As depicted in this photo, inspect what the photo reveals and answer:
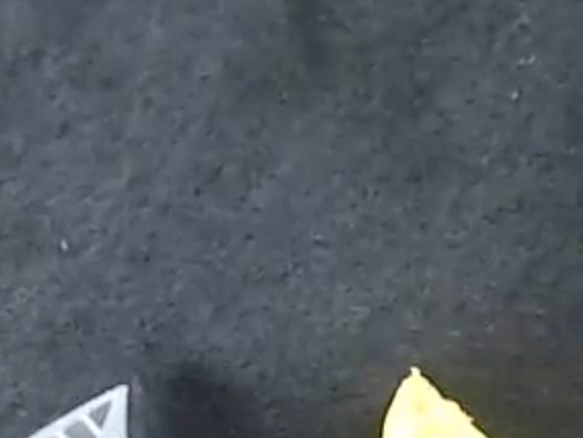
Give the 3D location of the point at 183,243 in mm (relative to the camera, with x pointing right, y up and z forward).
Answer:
(-15, -3, 126)

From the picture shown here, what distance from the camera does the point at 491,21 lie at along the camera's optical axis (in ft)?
0.401

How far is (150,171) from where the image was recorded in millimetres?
124

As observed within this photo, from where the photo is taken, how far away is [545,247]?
0.128 metres

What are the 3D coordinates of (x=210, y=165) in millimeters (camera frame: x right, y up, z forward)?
(-11, 7, 124)

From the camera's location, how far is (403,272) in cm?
12.8

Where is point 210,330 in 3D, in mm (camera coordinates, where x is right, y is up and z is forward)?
(-11, -15, 128)

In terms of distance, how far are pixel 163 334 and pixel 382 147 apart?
0.128 feet

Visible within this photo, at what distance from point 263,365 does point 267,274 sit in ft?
0.043

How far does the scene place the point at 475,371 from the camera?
0.428 ft

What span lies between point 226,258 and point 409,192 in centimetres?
2.6

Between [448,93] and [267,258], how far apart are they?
0.103ft

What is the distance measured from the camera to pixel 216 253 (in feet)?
0.415

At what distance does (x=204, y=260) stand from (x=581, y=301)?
0.050 m

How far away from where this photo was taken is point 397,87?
0.123 metres

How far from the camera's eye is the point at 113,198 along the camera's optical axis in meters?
0.125

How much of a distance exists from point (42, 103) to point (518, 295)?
0.224ft

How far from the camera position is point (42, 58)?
0.121 metres
